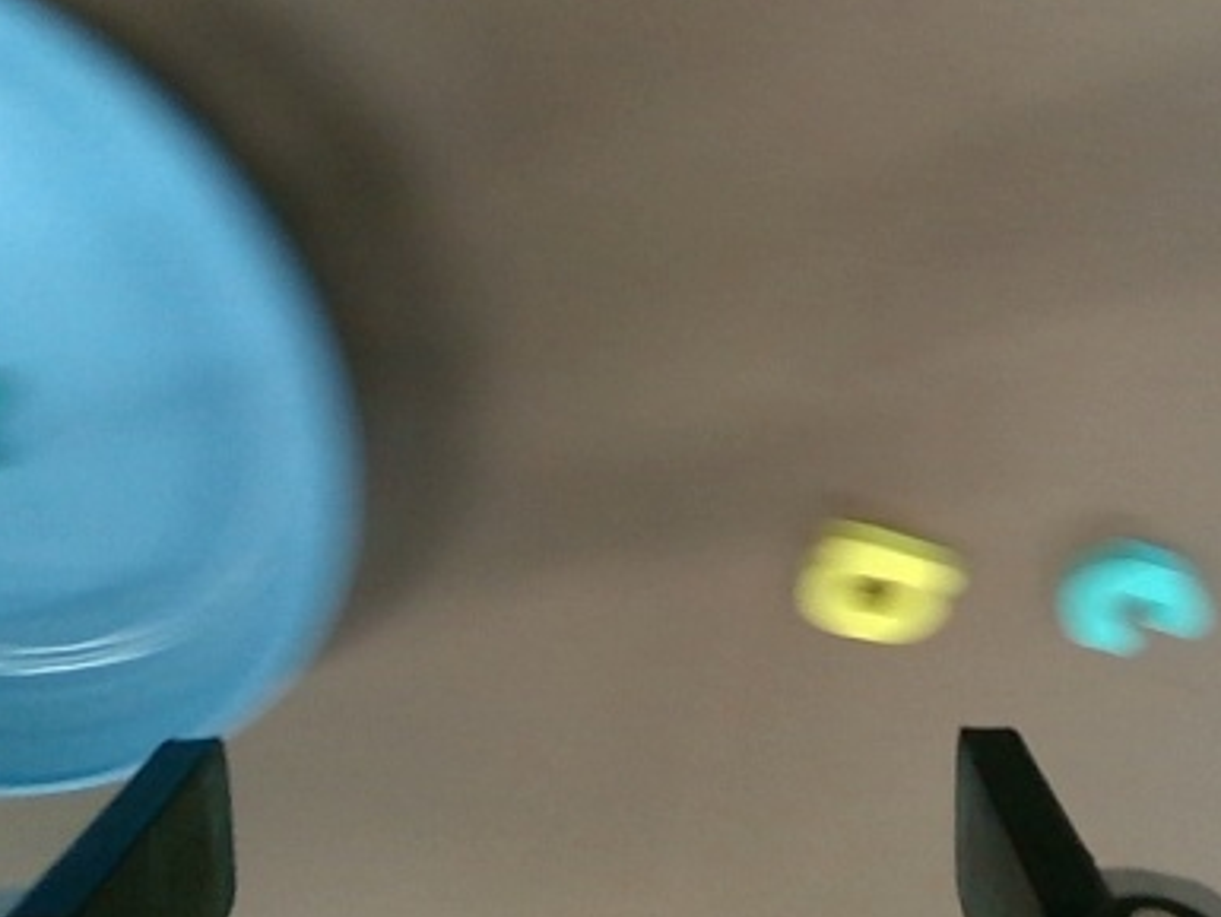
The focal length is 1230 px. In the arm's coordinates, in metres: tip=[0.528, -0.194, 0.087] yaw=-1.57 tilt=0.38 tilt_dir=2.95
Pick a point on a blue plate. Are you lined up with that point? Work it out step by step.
Blue plate: pixel (11, 433)
Going straight down, the gripper lands at: (662, 394)
Error right in the image ~ -0.136 m
Error up in the image ~ -0.008 m
Image right, in the arm's axes = (cos(yaw), sin(yaw)) = (cos(-1.57), sin(-1.57)) = (0.001, -1.000)
Image up, in the arm's axes = (-sin(yaw), cos(yaw)) = (1.000, 0.001)
Move = error right * image right + error up * image up = -0.136 * (0.001, -1.000) + (-0.008) * (1.000, 0.001) = (-0.008, 0.136) m
Goal = tip + move = (0.528, -0.194) + (-0.008, 0.136) = (0.520, -0.058) m
Distance to move = sqrt((-0.008)**2 + 0.136**2) = 0.136 m
Lined up (within 0.02 m)? 0.136 >= 0.02, so no
